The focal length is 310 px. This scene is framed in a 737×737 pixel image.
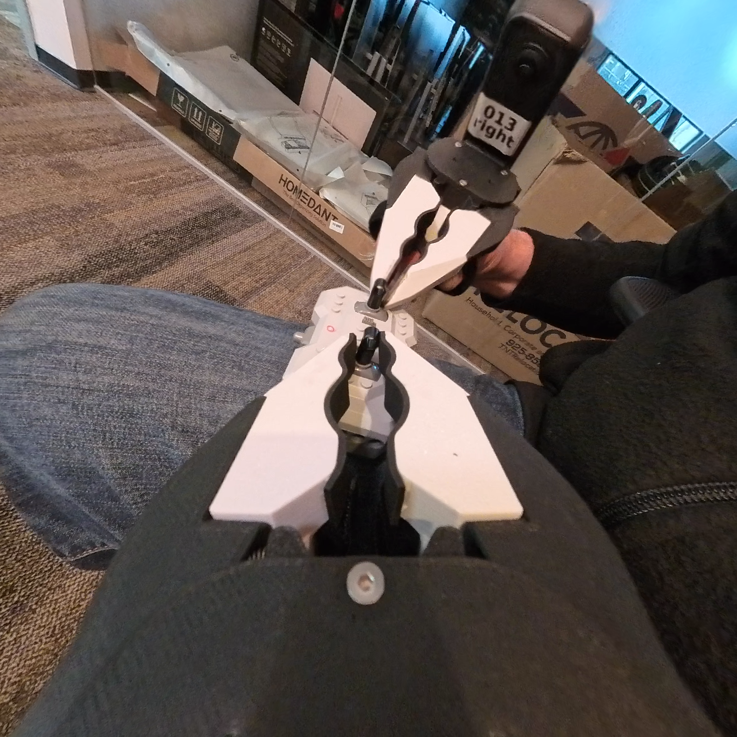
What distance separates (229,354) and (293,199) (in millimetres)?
1327

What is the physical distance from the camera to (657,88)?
1.79 m

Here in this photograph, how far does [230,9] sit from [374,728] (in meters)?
2.34

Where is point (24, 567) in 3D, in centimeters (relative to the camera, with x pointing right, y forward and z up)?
(-58.7, 52.8, -34.0)

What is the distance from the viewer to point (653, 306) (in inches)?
9.03

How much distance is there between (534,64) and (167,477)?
28.5 centimetres

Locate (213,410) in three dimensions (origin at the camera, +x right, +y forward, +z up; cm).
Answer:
(-7.5, 14.9, -2.0)

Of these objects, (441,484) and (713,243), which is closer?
(441,484)

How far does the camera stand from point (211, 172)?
4.296ft

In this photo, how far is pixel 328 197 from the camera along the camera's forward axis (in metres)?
1.26

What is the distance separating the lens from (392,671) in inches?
1.60

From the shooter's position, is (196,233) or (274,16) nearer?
(196,233)

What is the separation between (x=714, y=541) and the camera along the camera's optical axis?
91mm

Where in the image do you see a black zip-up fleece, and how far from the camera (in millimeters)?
[638,399], 140 millimeters

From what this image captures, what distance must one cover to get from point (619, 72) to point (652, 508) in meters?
2.90

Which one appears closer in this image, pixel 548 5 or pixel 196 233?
pixel 548 5

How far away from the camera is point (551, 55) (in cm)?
16.3

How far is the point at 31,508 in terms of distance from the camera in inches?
5.90
